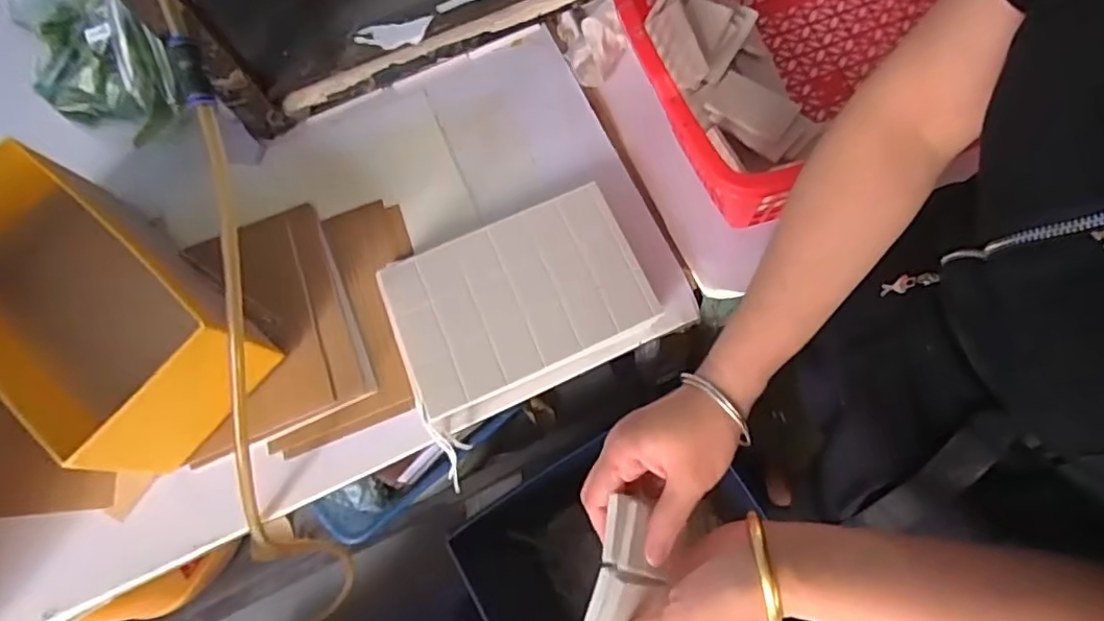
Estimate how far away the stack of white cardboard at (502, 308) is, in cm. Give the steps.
Endpoints: (402, 358), (634, 254)
Real span ≈ 25.6 cm
Span in pixels = sqrt((634 - 402)^2 + (358 - 254)^2) = 254 px
Focal length ≈ 640 px
Distance from the camera = focal length * real span / span in pixels = 640 * 25.6 / 254 = 64.5 cm
